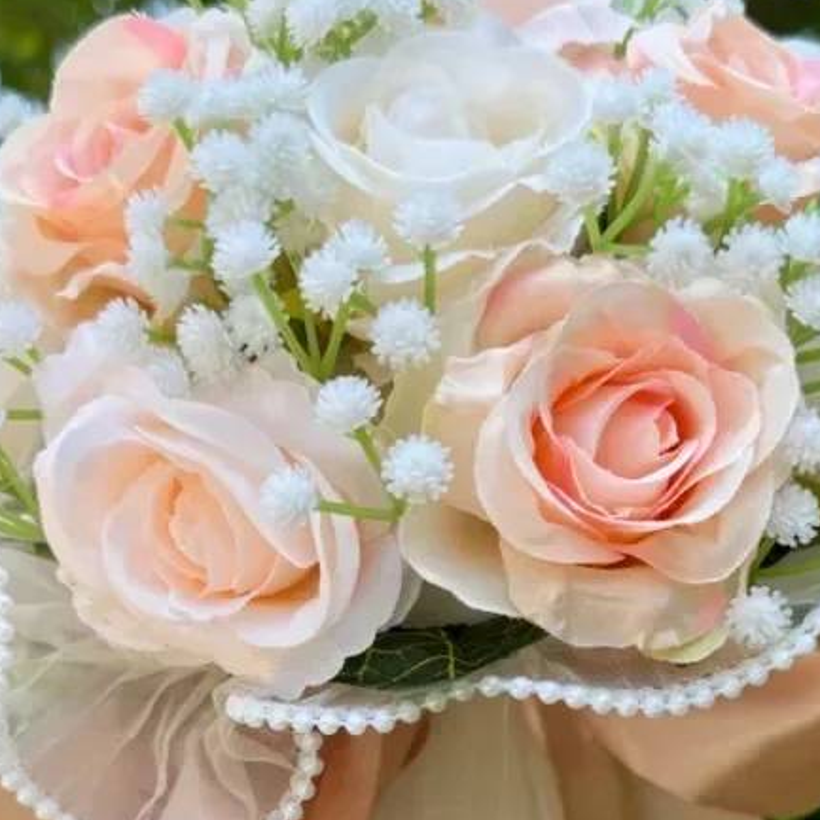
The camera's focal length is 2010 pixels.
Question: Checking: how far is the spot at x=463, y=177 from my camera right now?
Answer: approx. 14.3 inches

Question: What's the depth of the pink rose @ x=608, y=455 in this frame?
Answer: approx. 14.4 inches

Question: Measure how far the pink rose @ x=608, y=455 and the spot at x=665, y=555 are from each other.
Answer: approx. 0.8 inches

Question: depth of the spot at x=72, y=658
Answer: approx. 16.5 inches

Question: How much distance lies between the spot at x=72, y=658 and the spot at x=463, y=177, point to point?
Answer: approx. 5.2 inches

